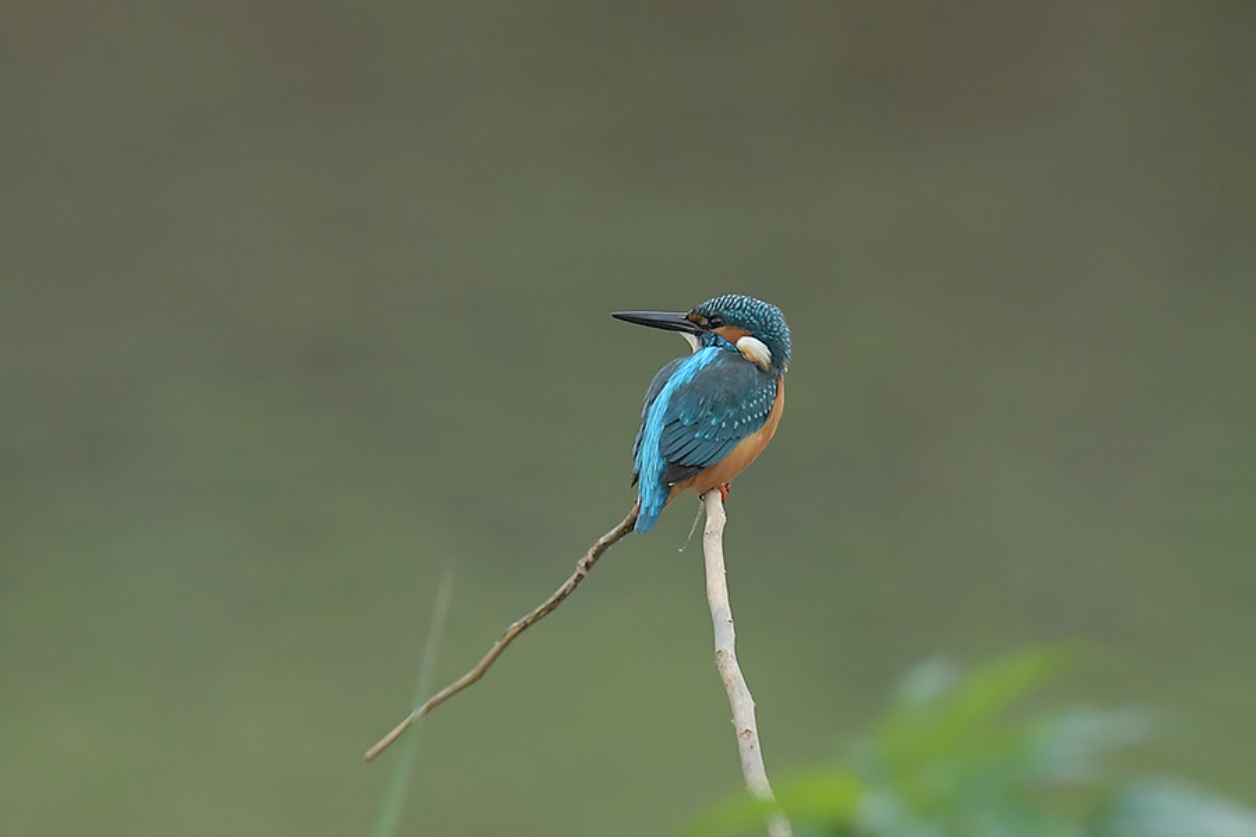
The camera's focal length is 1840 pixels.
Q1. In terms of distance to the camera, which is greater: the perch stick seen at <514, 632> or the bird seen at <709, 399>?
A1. The bird lies farther out.

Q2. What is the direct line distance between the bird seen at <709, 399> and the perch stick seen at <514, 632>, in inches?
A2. It comes to 8.2 inches.

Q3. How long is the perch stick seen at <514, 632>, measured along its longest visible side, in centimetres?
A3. That's around 14.0 centimetres.

